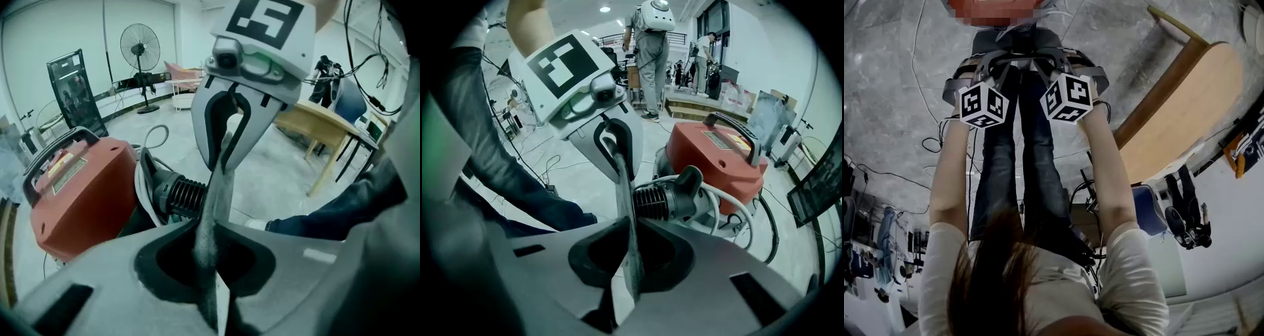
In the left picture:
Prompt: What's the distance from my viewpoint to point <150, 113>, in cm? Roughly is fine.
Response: 150 cm

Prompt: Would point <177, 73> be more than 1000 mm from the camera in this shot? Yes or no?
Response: yes

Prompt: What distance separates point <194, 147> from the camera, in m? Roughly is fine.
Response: 0.88 m

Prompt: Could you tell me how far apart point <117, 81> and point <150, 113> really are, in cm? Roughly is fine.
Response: 116 cm

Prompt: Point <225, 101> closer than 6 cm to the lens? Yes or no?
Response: no

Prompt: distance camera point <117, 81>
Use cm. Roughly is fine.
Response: 134 cm

